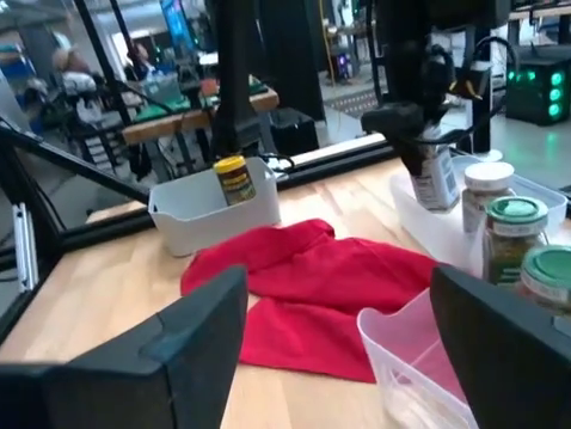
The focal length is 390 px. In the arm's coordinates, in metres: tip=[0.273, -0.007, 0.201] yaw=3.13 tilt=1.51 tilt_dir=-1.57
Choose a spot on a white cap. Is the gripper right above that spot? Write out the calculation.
White cap: pixel (487, 175)
Going straight down, the gripper lands: below the picture
Gap right in the picture ≈ 0.148 m
Gap up in the picture ≈ 0.264 m
Picture right, in the arm's axes = (cos(yaw), sin(yaw)) = (cos(3.13), sin(3.13)) = (-1.000, 0.012)
Picture up, in the arm's axes = (-sin(yaw), cos(yaw)) = (-0.012, -1.000)
Move = gap right * picture right + gap up * picture up = 0.148 * (-1.000, 0.012) + 0.264 * (-0.012, -1.000) = (-0.151, -0.262) m
Goal = tip + move = (0.273, -0.007) + (-0.151, -0.262) = (0.122, -0.269) m
Distance to move = sqrt((-0.151)^2 + (-0.262)^2) = 0.302 m
Lined up (within 0.02 m)? 0.302 >= 0.02, so no
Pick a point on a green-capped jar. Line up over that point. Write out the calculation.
Green-capped jar: pixel (564, 273)
Going straight down, the gripper lands: below the picture
Gap right in the picture ≈ 0.124 m
Gap up in the picture ≈ 0.100 m
Picture right, in the arm's axes = (cos(yaw), sin(yaw)) = (cos(3.13), sin(3.13)) = (-1.000, 0.012)
Picture up, in the arm's axes = (-sin(yaw), cos(yaw)) = (-0.012, -1.000)
Move = gap right * picture right + gap up * picture up = 0.124 * (-1.000, 0.012) + 0.100 * (-0.012, -1.000) = (-0.125, -0.099) m
Goal = tip + move = (0.273, -0.007) + (-0.125, -0.099) = (0.148, -0.106) m
Distance to move = sqrt((-0.125)^2 + (-0.099)^2) = 0.159 m
Lined up before moving (within 0.02 m)? 0.159 >= 0.02, so no
